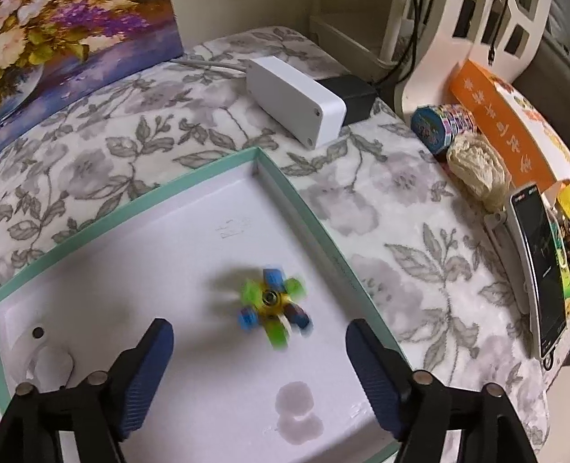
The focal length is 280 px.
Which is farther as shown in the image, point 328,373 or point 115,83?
point 115,83

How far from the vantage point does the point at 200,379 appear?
0.501 ft

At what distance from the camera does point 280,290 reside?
0.561 ft

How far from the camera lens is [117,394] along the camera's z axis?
5.8 centimetres

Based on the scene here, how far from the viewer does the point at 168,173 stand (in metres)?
0.23

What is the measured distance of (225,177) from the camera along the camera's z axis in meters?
0.21

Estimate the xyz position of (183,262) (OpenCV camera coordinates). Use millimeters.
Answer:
(-72, 22, 187)

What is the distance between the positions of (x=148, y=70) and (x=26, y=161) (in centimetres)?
21.0

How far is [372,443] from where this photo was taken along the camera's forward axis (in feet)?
0.45

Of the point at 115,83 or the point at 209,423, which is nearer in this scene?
the point at 209,423

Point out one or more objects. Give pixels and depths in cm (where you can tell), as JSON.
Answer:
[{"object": "white box", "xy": [294, 100], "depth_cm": 22.3}, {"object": "dark stain", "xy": [296, 413], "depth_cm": 14.7}, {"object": "phone", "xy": [539, 269]}, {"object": "toy", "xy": [273, 307], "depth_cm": 16.6}, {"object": "tray", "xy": [290, 197], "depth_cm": 19.6}]

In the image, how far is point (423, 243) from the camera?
21.0 cm

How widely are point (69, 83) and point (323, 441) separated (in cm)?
49.0

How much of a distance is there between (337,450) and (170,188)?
218mm

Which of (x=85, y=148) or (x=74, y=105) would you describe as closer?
(x=85, y=148)

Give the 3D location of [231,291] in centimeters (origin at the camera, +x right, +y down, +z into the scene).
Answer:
(-3.6, 4.1, 18.0)

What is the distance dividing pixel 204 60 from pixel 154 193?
0.817 ft

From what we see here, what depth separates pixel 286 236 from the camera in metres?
0.20
